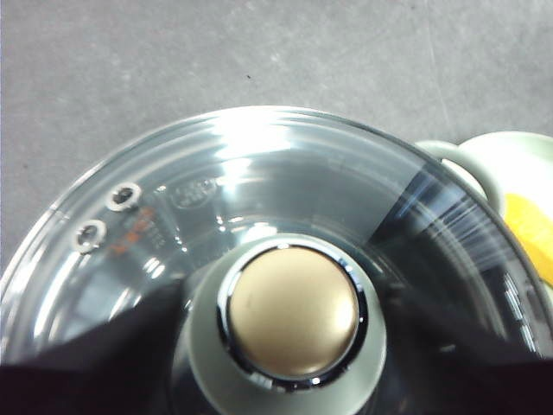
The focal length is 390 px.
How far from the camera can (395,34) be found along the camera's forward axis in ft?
1.526

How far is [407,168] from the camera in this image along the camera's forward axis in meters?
0.180

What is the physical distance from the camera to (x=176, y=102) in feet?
1.311

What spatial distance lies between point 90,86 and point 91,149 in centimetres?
7.8

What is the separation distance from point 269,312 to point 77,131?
36.7 cm

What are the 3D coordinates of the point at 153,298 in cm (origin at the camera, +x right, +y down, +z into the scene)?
(-3.0, 2.1, 9.2)

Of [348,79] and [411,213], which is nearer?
[411,213]

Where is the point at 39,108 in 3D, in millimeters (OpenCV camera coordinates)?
(-239, -98, 387)

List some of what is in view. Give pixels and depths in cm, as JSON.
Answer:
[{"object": "knob", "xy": [294, 316], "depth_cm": 8.0}]

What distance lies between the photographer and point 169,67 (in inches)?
16.55

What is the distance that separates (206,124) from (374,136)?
0.080 metres

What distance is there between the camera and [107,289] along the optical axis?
0.174 meters

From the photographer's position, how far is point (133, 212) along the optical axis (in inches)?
7.03

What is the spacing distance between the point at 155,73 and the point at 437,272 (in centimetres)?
36.1

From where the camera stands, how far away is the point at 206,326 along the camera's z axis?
85 millimetres

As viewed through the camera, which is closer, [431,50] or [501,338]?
[501,338]

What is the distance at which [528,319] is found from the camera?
14.8 centimetres
